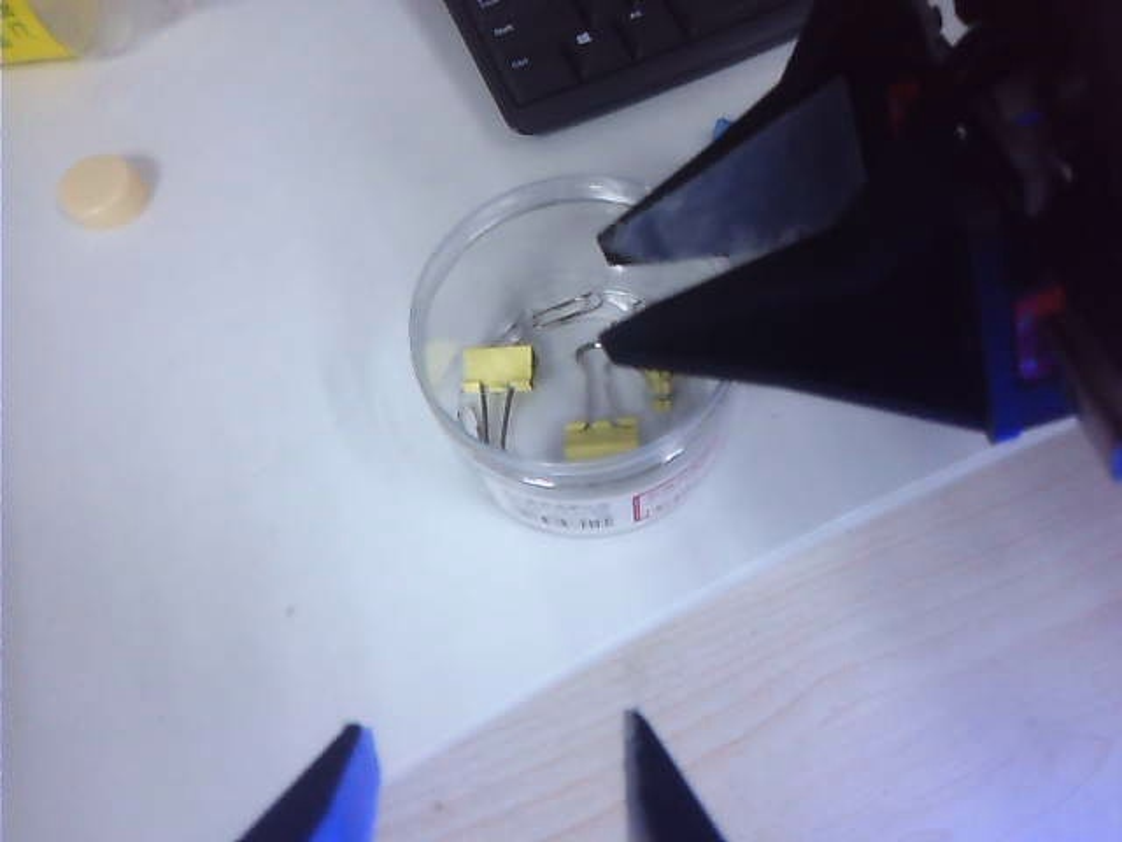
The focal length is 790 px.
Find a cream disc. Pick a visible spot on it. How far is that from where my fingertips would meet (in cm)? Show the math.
Where the fingertips would meet: at (498, 742), depth ≈ 9.5 cm
Cream disc: at (102, 188), depth ≈ 33.5 cm
Ahead = object depth - fingertip depth = 33.5 - 9.5 = 24.0 cm
Right of the fingertips ≈ -18.9 cm
Down from the fingertips ≈ -13.6 cm
Total distance = √(ahead² + right² + down²) = √(24.0² + (-18.9)² + (-13.6)²) = 33.4 cm
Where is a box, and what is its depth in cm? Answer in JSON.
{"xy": [435, 302], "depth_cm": 24.5}
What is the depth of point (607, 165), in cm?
33.2
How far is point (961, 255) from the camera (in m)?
0.135
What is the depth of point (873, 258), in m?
0.146
